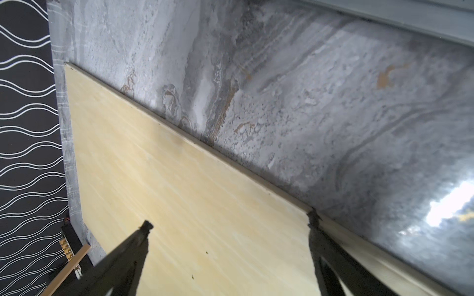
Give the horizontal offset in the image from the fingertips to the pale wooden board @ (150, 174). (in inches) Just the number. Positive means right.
-3.4

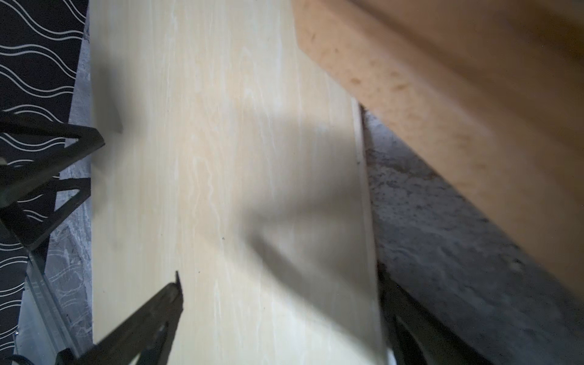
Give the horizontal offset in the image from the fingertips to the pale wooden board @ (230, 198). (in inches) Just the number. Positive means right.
-1.4

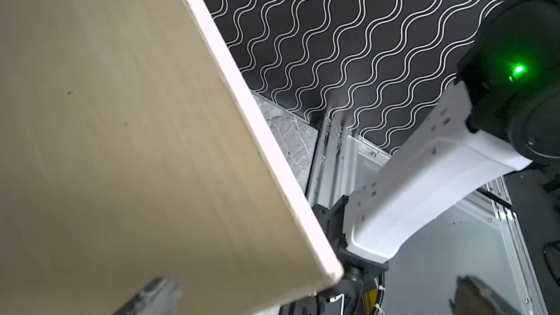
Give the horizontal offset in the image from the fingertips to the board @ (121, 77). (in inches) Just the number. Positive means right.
-3.5

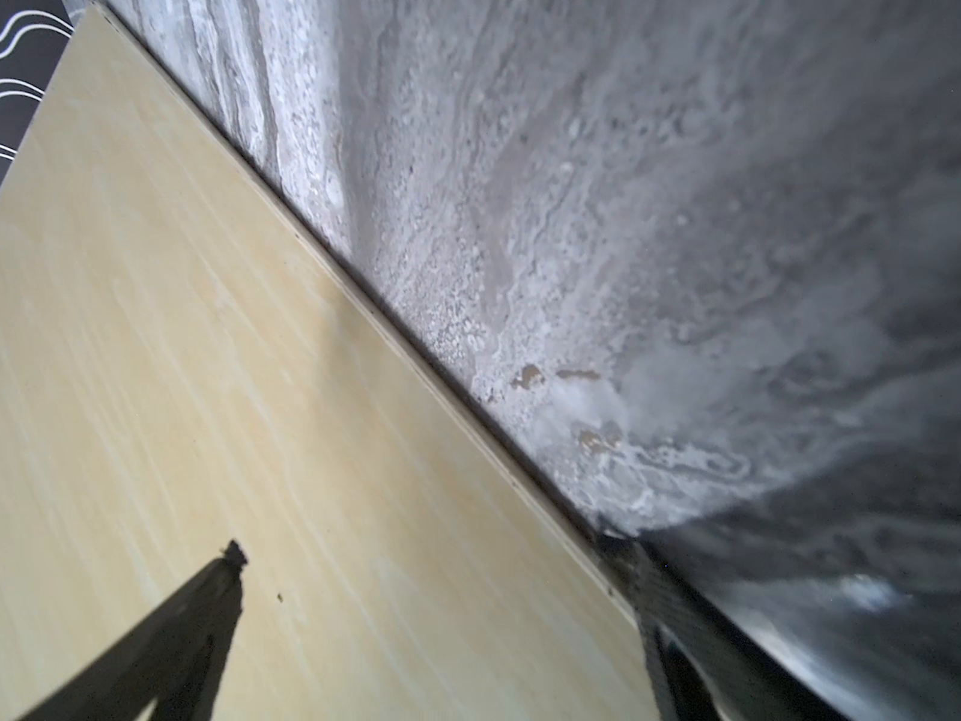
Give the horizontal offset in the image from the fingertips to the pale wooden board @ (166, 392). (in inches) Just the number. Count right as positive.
-5.4

